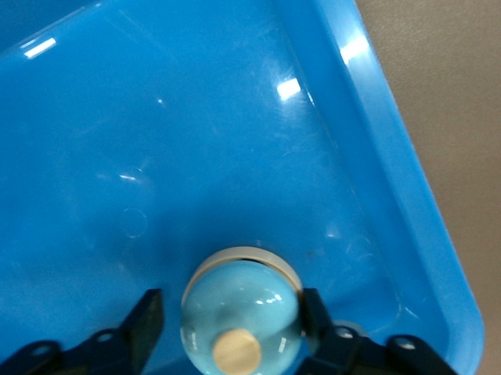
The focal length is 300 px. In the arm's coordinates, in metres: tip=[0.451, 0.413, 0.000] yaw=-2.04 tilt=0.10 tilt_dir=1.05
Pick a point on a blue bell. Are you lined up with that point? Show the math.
Blue bell: at (243, 309)
Where the gripper would land: (232, 298)
Gap right in the image ~ 0.011 m
Gap up in the image ~ 0.012 m (measured in the arm's xy plane; from this camera angle, the point appears below the landing spot)
Image right, in the arm's axes = (cos(yaw), sin(yaw)) = (cos(-2.04), sin(-2.04)) = (-0.452, -0.892)
Image up, in the arm's axes = (-sin(yaw), cos(yaw)) = (0.892, -0.452)
Move = gap right * image right + gap up * image up = 0.011 * (-0.452, -0.892) + 0.012 * (0.892, -0.452) = (0.006, -0.015) m
New position = tip + move = (0.451, 0.413) + (0.006, -0.015) = (0.457, 0.398) m
Distance to move = sqrt(0.006**2 + (-0.015)**2) = 0.016 m
Lined up (within 0.02 m)? 0.016 < 0.02, so yes
